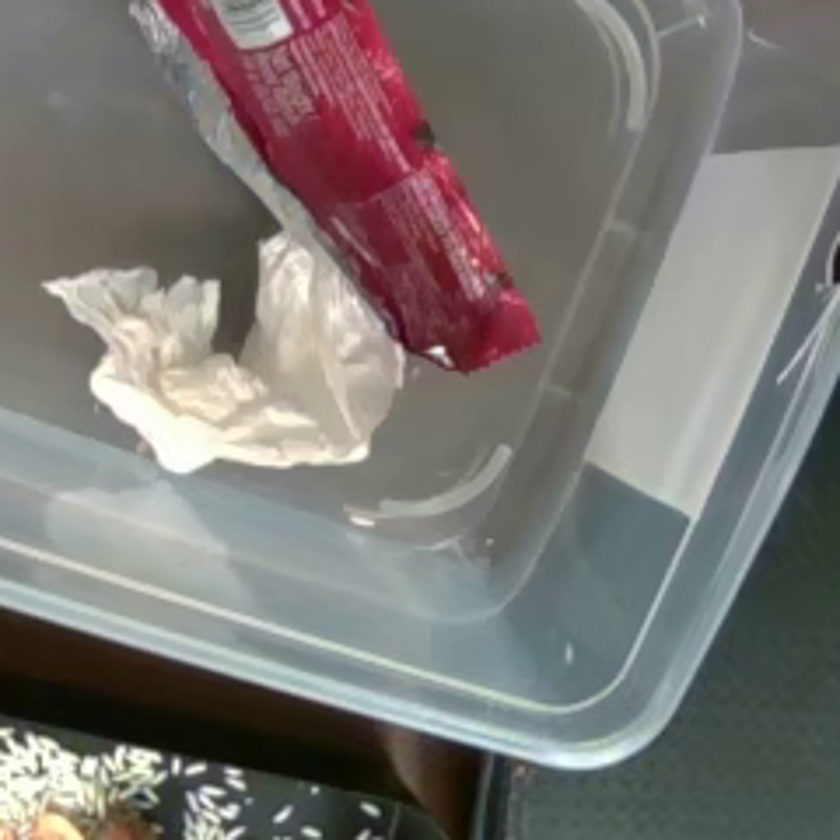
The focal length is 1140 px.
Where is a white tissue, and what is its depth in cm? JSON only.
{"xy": [278, 411], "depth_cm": 27.2}
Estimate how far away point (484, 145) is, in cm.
30.2
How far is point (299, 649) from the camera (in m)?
0.249
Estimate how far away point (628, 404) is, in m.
0.287
